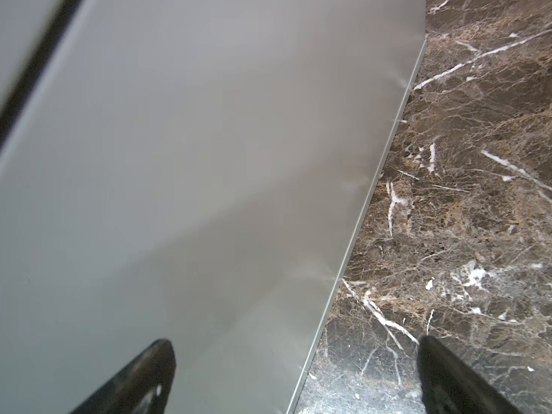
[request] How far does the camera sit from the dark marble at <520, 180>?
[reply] About 267 mm.
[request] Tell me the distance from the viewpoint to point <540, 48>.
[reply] It's about 292 mm away.
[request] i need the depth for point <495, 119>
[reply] 296 mm.
